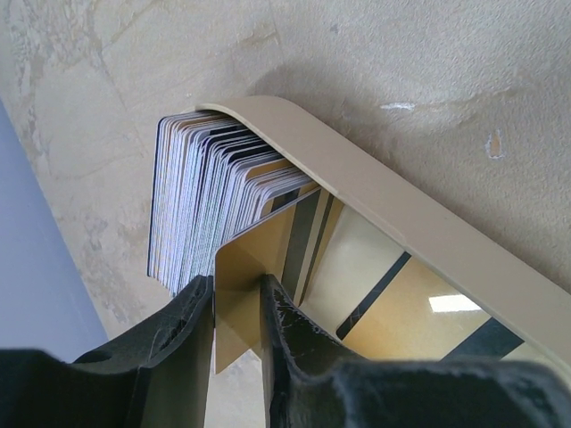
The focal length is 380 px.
Question: Find the difference in distance from the camera, the spot at x=244, y=410 versus the spot at x=343, y=273.
Answer: Roughly 10.9 cm.

Question: Compare the depth of the spot at x=406, y=220 and the spot at x=373, y=388. Which is farther?
Answer: The spot at x=406, y=220.

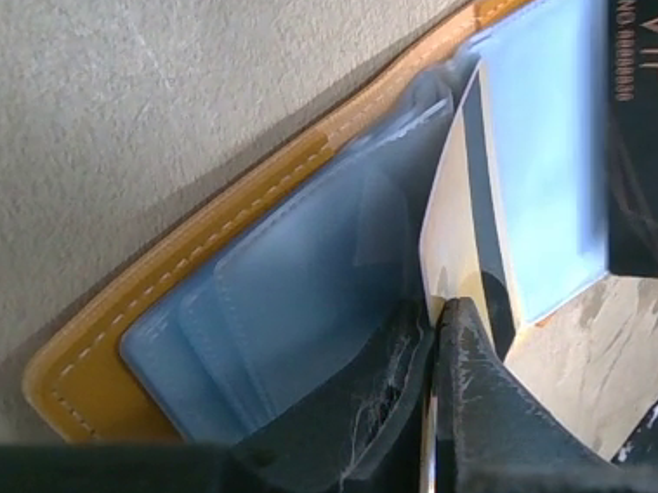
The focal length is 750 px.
Question: Find the difference in distance from the camera, the spot at x=299, y=13 versus the spot at x=393, y=387.
Answer: Roughly 2.4 cm.

Question: Compare the depth of the spot at x=585, y=415 and the spot at x=480, y=256. Which is farther?
Answer: The spot at x=585, y=415.

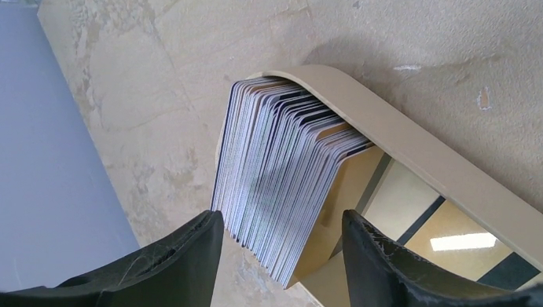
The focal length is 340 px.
Question: Find the difference in distance from the camera, the spot at x=176, y=166 versus the spot at x=148, y=14.
Answer: Roughly 4.4 cm.

Question: Compare the depth of the spot at x=402, y=260 and the spot at x=266, y=179. Which is farther?
Answer: The spot at x=266, y=179.

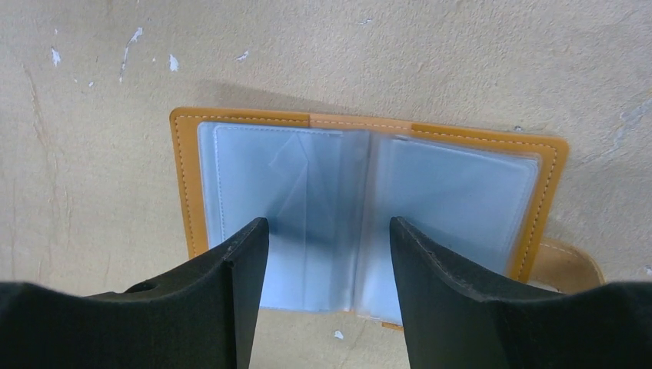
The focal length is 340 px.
Question: Find the difference in distance from the camera, the spot at x=49, y=151 versus the spot at x=246, y=59.
Answer: Roughly 5.0 cm.

Question: Compare the depth of the spot at x=67, y=272 and the spot at x=315, y=243. Which is farther?
Answer: The spot at x=67, y=272.

